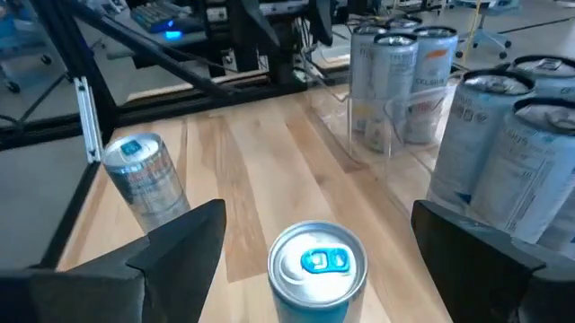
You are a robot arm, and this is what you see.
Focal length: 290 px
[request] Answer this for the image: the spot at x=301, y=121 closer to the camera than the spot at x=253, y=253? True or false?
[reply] False.
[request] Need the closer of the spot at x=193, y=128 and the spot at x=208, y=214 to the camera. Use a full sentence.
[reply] Depth-wise, of the spot at x=193, y=128 and the spot at x=208, y=214, the nearer is the spot at x=208, y=214.
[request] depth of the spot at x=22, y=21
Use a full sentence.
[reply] In camera coordinates, the spot at x=22, y=21 has a depth of 129.0 inches.
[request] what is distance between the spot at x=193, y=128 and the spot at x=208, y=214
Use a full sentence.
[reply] The vector from the spot at x=193, y=128 to the spot at x=208, y=214 has a length of 19.6 inches.
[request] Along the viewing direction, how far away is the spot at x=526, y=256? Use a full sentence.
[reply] Relative to the camera, the spot at x=526, y=256 sits at a depth of 2.5 inches.
